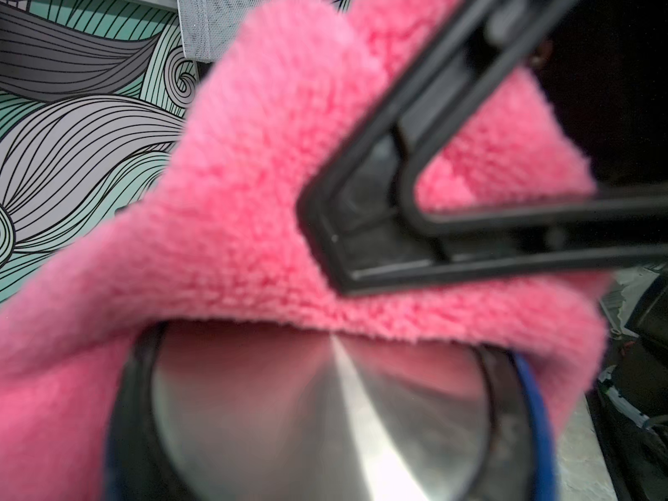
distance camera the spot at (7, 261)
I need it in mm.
410 millimetres.
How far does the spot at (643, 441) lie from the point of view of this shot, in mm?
238 millimetres.
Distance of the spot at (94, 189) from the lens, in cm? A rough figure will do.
50 centimetres.
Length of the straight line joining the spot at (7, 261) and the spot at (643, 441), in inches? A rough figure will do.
31 inches.
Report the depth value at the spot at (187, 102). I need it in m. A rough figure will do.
0.64 metres.
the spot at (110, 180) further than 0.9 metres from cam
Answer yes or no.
No.
